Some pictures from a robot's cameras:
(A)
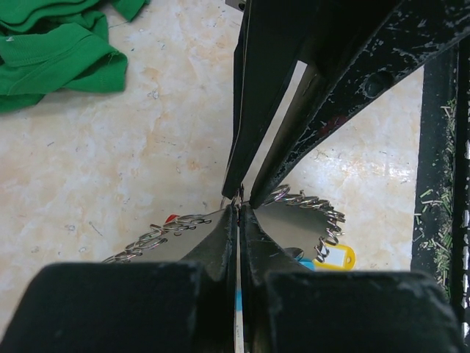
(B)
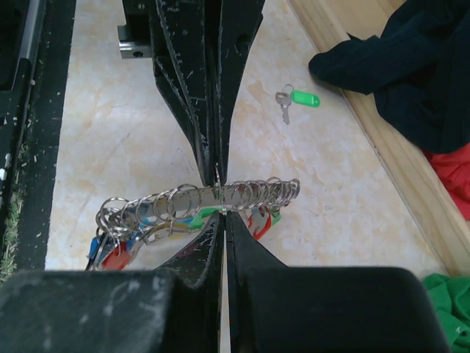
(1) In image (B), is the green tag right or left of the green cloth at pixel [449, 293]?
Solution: Left.
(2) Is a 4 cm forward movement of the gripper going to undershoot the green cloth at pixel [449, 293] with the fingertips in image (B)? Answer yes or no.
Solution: No.
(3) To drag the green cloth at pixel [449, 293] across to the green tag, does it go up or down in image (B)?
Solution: Up.
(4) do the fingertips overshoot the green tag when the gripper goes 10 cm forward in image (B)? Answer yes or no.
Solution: No.
